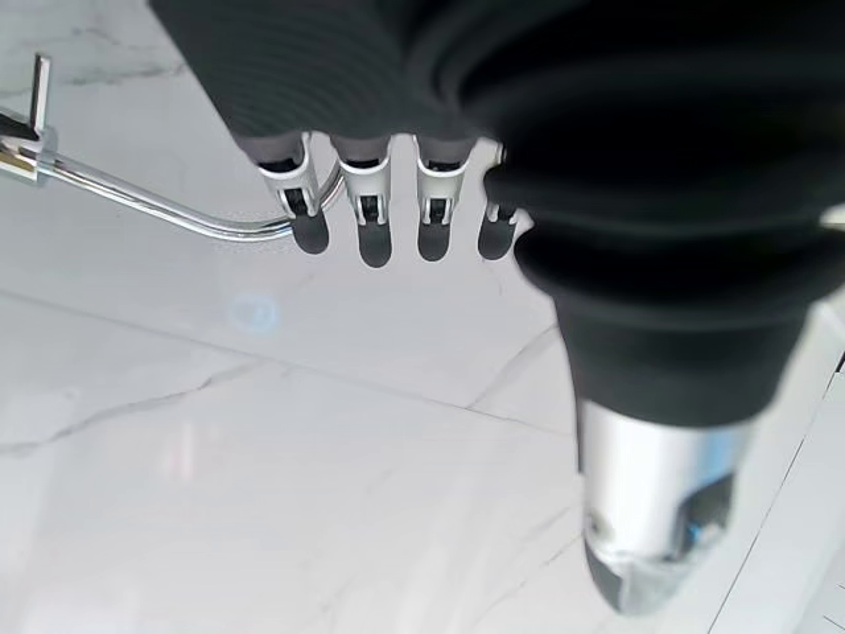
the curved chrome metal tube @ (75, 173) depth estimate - 30.9 cm
